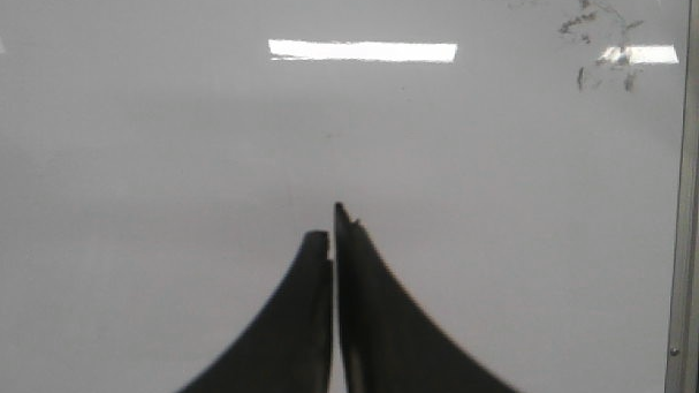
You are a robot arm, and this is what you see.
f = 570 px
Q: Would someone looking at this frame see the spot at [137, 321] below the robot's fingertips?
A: Yes.
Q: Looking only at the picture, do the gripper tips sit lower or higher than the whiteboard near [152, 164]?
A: The gripper tips are lower in the picture.
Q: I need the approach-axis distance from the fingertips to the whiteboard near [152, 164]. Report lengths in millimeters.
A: Looks like 224 millimeters.
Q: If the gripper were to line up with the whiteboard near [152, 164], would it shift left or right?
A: Left, no doubt.
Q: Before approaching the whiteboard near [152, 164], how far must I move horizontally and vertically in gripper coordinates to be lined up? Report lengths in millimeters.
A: It's 114 millimeters to the left and 82 millimeters down in the gripper's frame.
